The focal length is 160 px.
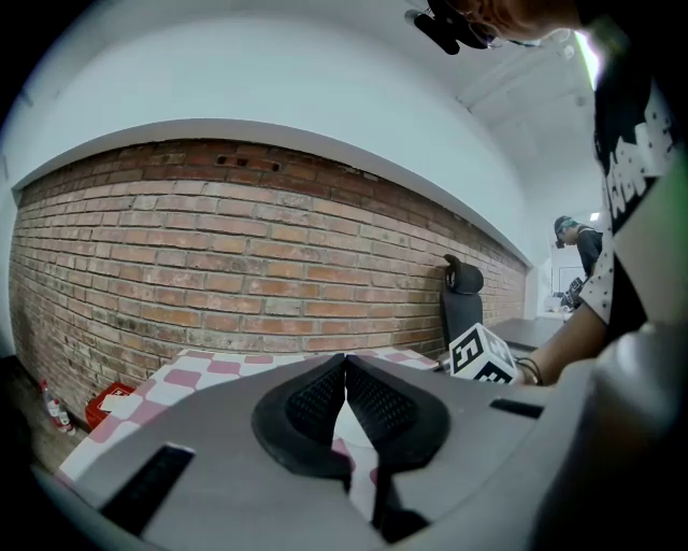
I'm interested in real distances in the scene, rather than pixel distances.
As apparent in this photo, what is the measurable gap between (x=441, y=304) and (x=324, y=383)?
565 millimetres

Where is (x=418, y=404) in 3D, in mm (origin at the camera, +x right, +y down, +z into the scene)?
(29, 50, 50)

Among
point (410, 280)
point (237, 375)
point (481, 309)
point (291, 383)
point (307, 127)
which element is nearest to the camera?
point (291, 383)

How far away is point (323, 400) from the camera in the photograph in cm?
7.7

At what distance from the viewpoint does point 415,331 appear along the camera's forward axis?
0.68 m

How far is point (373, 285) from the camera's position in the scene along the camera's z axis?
60.1cm

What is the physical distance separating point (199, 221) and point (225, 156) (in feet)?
0.81

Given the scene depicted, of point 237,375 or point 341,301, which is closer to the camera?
point 237,375

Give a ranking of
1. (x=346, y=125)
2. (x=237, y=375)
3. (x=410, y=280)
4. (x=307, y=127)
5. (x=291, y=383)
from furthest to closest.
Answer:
(x=410, y=280), (x=346, y=125), (x=307, y=127), (x=237, y=375), (x=291, y=383)

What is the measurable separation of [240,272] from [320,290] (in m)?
0.26

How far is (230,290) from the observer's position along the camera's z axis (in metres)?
0.43

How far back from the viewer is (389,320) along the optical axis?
62.6 centimetres

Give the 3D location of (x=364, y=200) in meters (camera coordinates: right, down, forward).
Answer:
(0.083, -0.294, 0.598)

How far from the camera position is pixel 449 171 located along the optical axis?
2.003 ft

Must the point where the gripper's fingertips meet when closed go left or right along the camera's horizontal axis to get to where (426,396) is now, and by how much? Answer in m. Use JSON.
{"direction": "right", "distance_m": 0.026}

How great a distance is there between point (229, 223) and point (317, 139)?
0.38m

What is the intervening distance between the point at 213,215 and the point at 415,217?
0.80m

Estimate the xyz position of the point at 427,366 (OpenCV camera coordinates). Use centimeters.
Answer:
(27.4, 29.7, 45.6)

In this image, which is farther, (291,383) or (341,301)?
(341,301)

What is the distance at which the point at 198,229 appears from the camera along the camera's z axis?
389mm

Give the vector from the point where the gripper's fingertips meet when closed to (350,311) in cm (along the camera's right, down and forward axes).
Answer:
(1.8, 7.3, 45.4)

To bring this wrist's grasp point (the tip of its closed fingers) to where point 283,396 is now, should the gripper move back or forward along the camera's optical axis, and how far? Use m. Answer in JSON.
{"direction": "back", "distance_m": 0.055}

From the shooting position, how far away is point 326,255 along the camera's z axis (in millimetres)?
537

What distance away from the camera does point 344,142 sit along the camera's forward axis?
41.9cm

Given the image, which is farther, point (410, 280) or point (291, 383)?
point (410, 280)

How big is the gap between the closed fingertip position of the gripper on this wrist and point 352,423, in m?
0.24

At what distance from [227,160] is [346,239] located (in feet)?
1.67
